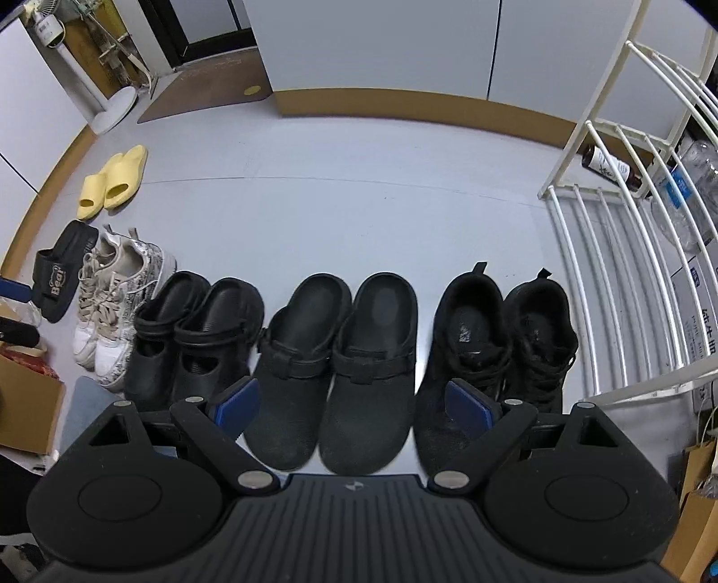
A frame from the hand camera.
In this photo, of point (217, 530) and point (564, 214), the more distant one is point (564, 214).
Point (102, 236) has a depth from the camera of 0.521m.
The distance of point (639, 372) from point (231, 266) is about 0.774m.
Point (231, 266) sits 0.579m from the camera.
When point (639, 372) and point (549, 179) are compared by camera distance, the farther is point (549, 179).
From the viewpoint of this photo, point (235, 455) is 0.065m away.
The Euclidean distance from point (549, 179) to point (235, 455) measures 0.659m.
